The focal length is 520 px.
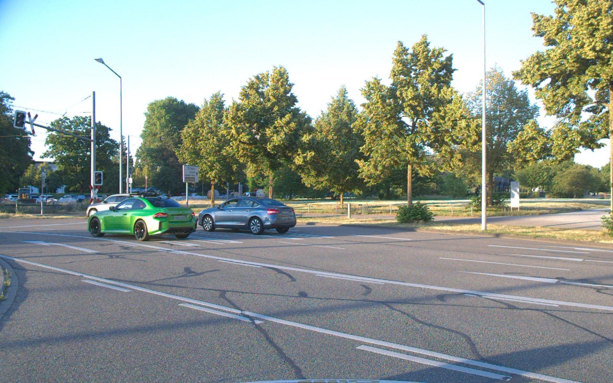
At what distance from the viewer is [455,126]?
24996mm

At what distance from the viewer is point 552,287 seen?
29.4 feet

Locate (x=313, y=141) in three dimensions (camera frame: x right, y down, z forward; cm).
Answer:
(14, -284, 3253)

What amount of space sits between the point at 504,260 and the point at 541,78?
1189 cm

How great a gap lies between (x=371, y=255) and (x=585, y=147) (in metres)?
12.8

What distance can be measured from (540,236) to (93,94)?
1226 inches

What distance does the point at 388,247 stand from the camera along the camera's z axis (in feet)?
51.9

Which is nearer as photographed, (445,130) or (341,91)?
(445,130)

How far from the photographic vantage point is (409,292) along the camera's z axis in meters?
8.34

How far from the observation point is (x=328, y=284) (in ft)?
29.3

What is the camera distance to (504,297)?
26.3 ft

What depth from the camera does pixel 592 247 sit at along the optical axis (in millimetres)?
16798

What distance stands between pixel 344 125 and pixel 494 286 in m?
30.7

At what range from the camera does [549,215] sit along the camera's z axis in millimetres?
30272

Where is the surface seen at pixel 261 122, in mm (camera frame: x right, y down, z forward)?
(-3176, -3992, 32569)

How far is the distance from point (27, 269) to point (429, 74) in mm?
20099

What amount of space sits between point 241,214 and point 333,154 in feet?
43.1

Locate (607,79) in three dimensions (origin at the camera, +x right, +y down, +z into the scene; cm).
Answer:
(1035, -363, 1807)

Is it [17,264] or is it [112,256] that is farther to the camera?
[112,256]

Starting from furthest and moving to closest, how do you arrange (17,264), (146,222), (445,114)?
(445,114), (146,222), (17,264)

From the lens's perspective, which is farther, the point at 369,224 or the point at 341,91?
the point at 341,91

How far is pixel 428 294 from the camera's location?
822cm

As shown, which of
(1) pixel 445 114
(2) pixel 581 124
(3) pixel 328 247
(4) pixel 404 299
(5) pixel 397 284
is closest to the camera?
(4) pixel 404 299
